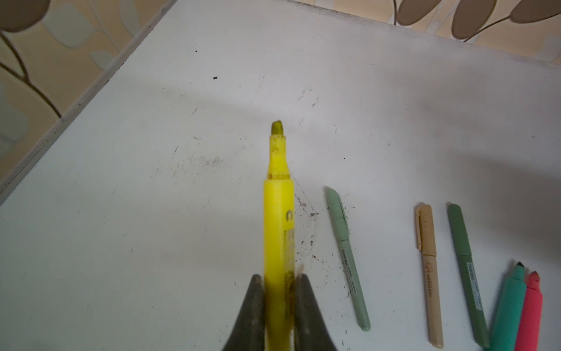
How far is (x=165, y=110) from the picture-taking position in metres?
0.28

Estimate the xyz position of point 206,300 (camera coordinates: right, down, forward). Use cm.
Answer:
(-7.2, 11.6, 19.2)

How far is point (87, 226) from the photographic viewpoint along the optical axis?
212 millimetres

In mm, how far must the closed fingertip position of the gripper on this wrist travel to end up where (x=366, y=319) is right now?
152

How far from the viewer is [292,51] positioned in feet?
1.19

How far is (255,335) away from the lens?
57 millimetres

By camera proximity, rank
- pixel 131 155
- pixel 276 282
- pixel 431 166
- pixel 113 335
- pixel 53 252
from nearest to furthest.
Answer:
pixel 276 282 → pixel 113 335 → pixel 53 252 → pixel 131 155 → pixel 431 166

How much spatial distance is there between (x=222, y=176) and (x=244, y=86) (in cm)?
15.3

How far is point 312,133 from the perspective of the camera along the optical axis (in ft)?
0.94

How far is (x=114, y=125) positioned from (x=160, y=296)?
0.722ft

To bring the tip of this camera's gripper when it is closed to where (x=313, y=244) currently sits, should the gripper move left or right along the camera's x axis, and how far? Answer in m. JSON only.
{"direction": "right", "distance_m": 0.039}

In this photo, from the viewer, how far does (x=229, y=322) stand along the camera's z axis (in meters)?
0.19

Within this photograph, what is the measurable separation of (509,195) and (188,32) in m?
0.57

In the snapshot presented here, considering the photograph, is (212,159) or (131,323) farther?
(212,159)

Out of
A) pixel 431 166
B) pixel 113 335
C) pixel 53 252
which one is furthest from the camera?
pixel 431 166

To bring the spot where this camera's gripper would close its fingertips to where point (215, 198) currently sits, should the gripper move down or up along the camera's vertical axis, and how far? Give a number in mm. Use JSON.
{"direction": "up", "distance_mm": 24}

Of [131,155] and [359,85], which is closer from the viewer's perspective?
[131,155]

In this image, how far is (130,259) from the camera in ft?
0.66

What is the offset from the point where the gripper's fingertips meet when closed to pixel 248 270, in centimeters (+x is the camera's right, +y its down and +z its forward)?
(-3.3, 4.4, 11.1)

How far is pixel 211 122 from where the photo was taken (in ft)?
0.92

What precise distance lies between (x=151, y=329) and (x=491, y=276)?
36.3cm

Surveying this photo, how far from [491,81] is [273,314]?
0.55 m

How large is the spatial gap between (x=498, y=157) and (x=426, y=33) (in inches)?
11.43

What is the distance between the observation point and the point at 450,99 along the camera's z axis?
340 millimetres

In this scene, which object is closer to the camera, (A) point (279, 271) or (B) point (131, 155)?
(A) point (279, 271)

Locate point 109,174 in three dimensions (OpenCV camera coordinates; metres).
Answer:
(-0.208, 0.000, 0.239)

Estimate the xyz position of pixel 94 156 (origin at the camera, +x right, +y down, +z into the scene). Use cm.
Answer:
(-23.4, -2.2, 24.8)
